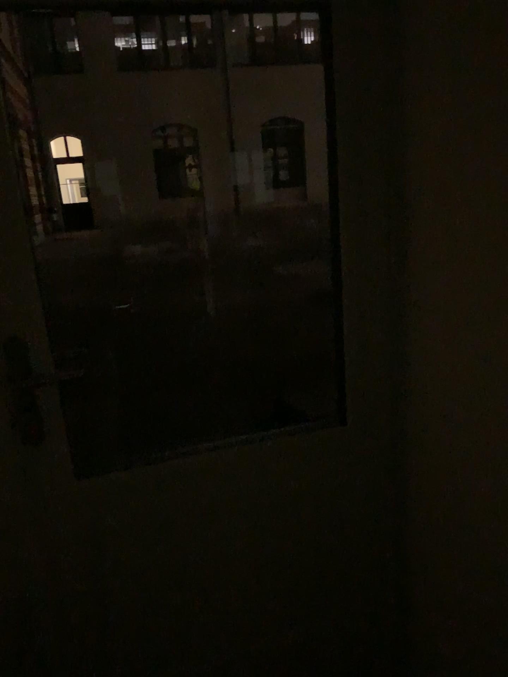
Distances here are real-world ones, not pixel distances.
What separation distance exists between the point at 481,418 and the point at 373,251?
0.40 m

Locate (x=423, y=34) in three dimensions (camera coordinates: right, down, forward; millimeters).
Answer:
(333, -580, 1097)

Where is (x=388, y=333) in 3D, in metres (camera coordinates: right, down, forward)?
(0.32, 0.01, 1.30)

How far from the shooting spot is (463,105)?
3.30 feet

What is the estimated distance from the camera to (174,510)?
4.17 feet

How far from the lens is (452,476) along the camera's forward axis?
1.22 meters

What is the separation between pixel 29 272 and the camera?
1.05 m

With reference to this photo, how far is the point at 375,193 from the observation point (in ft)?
3.85

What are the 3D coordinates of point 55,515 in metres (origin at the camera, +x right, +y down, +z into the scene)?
(-0.42, 0.39, 1.18)

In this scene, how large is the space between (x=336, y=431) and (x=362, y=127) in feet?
2.22

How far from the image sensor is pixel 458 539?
4.03ft

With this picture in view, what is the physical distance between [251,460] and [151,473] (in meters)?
0.23

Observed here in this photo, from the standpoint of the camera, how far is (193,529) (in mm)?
1292

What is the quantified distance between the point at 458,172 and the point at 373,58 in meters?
0.30

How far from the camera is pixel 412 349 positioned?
1307mm

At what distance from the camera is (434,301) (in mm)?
1180
